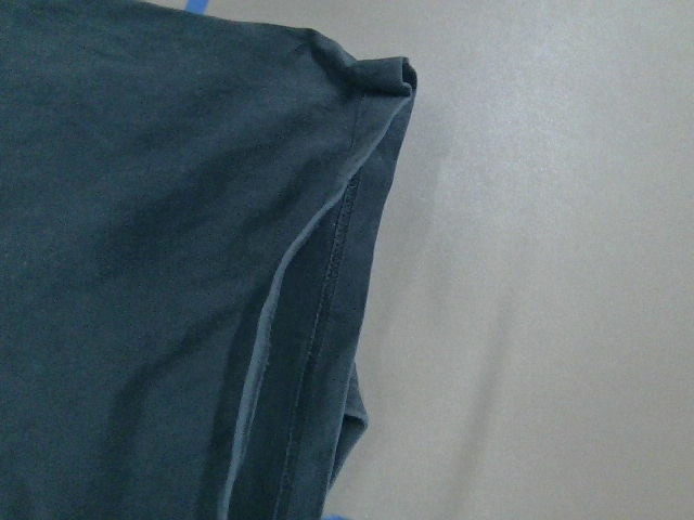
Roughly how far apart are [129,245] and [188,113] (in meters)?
0.066

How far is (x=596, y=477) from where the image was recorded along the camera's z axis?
233 millimetres

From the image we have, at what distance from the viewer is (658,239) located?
0.823 ft

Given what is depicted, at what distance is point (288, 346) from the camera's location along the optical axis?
21.9 centimetres

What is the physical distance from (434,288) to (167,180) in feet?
0.430

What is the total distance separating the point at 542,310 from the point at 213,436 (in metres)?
0.161

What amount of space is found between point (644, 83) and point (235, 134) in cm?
21.1

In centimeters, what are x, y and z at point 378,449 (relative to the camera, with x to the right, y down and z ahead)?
(1.4, 8.6, 22.6)

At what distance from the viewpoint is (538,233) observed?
24.6cm

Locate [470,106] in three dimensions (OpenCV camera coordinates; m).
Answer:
(0.061, -0.076, 0.250)

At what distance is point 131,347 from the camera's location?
8.38 inches

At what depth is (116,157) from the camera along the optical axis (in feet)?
0.732

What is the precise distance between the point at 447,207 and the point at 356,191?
0.152 feet

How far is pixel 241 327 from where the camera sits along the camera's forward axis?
21.9cm

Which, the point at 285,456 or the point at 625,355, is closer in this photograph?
the point at 285,456

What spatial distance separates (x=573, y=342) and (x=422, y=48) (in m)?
0.163

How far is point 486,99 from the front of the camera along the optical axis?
251mm

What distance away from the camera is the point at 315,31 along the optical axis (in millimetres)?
242

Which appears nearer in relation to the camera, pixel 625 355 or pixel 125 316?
pixel 125 316

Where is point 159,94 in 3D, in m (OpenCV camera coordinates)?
(-0.087, -0.075, 0.231)

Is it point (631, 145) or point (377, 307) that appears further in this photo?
point (631, 145)
